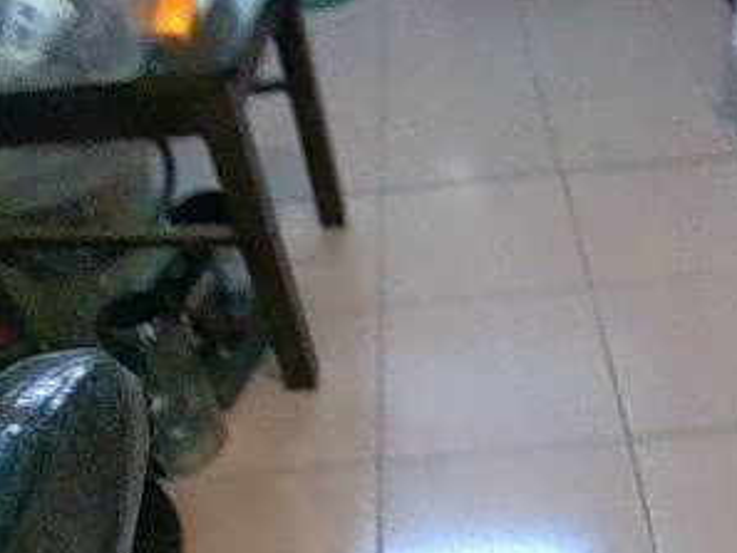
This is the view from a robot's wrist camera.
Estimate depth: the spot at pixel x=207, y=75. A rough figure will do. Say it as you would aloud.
ninety-five centimetres
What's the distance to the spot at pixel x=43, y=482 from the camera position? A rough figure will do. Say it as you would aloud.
seven centimetres
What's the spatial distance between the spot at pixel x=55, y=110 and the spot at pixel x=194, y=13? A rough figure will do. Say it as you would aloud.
seventeen centimetres
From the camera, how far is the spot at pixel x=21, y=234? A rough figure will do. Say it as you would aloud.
one hundred ten centimetres
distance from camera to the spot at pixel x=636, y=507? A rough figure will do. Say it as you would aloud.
ninety-seven centimetres
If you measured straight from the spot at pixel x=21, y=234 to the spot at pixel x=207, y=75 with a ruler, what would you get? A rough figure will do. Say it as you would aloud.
thirty centimetres
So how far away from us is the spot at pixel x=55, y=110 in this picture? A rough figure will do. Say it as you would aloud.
ninety-nine centimetres
